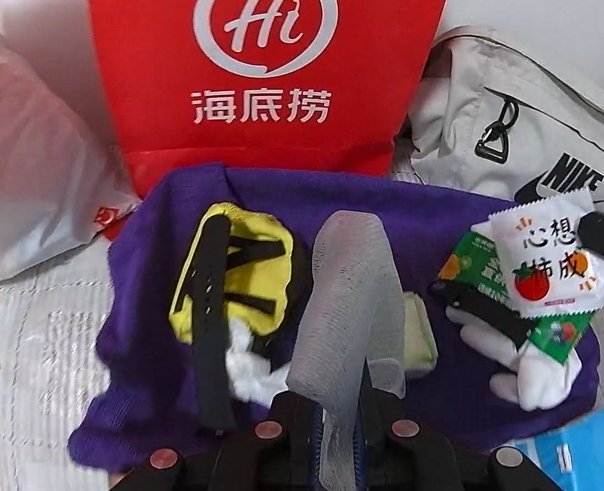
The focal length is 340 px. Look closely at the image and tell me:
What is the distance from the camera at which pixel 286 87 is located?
0.21 m

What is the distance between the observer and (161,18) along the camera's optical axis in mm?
157

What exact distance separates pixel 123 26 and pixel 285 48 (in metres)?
0.10

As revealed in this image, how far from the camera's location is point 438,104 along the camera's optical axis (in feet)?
0.91

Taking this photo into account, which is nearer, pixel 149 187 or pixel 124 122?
pixel 124 122

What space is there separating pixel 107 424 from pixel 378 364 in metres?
0.14

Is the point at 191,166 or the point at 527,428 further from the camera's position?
the point at 191,166

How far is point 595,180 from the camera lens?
0.856 feet

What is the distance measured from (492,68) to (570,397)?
11.27 inches

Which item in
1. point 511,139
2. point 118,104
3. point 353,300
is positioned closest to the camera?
point 353,300

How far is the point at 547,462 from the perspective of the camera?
14.1 cm

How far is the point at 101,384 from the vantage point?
181 millimetres

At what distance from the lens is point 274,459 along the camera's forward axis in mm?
70

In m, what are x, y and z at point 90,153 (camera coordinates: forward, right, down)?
(0.226, -0.170, -0.077)

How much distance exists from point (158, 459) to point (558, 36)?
567 millimetres

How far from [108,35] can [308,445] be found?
237 millimetres

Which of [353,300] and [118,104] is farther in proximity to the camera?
[118,104]

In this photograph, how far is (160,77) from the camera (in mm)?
190

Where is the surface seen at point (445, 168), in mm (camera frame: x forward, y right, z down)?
(294, 134, -75)

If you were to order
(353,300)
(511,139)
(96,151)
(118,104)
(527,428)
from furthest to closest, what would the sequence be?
(511,139) > (96,151) > (118,104) > (527,428) > (353,300)

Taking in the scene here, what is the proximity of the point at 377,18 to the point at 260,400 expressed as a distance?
24.1 cm

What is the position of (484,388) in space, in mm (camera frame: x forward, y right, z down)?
(202, 130, 102)

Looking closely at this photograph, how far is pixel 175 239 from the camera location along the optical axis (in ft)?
0.76
